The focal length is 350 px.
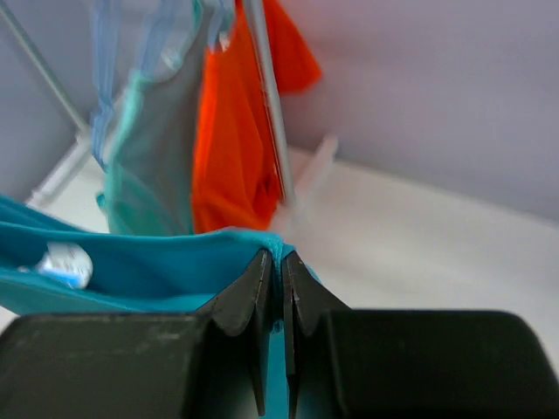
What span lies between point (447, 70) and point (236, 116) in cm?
33.8

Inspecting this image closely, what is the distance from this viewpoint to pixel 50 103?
0.740m

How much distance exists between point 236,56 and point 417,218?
423 millimetres

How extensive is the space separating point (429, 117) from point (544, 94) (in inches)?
6.17

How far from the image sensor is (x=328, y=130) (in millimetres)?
710

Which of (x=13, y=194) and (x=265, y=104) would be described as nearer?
(x=265, y=104)

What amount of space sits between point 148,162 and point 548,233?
0.636m

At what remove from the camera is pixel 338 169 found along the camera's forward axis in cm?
69.8

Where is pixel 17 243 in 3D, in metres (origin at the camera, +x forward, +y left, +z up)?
(0.158, 0.120, -0.017)

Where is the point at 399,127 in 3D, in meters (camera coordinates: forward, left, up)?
(0.623, -0.224, 0.148)

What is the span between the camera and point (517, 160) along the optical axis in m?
0.563

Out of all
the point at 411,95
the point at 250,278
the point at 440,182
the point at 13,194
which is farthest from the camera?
the point at 13,194

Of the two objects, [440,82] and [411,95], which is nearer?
[440,82]

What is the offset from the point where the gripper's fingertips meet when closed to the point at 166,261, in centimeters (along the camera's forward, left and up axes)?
(0.7, 5.0, -0.3)

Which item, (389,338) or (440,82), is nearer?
(389,338)

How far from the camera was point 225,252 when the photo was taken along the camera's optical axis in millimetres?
150

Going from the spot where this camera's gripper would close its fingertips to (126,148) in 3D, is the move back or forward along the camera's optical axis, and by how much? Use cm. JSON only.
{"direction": "forward", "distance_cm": 18.7}

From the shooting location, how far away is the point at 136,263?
0.155m

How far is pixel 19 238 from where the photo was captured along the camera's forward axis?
15.6 centimetres

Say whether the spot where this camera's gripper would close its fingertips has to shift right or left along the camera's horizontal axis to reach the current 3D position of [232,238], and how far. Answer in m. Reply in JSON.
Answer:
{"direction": "left", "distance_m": 0.018}

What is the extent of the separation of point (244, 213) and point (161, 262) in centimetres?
24.0

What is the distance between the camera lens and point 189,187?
20.15 inches

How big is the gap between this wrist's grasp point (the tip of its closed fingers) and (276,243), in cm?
1.8

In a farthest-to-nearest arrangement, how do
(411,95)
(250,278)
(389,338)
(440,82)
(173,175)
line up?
(411,95) > (440,82) > (173,175) > (250,278) > (389,338)

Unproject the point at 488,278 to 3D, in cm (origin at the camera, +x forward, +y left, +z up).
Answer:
(53.7, -33.4, -11.0)

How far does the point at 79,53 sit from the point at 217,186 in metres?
0.650

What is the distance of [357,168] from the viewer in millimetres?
696
